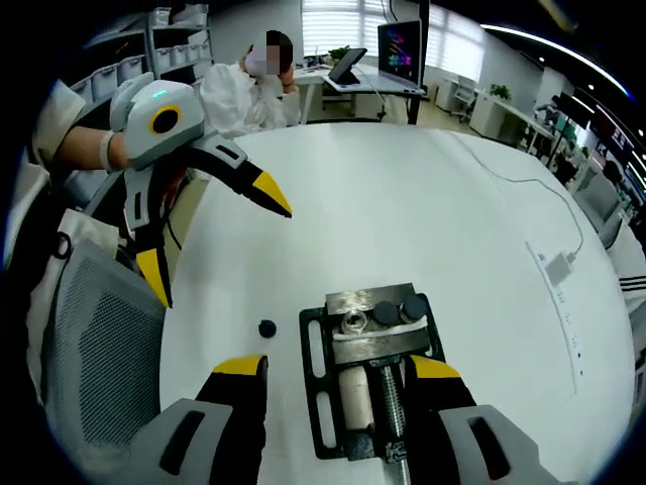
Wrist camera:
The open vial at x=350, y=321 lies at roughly 16.2 cm from the camera.
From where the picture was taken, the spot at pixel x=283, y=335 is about 20.0 cm away.
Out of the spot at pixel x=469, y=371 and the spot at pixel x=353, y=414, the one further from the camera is the spot at pixel x=469, y=371.
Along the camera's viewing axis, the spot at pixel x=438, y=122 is 267.6 cm out.
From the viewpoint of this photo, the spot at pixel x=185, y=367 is 17.3 cm away.
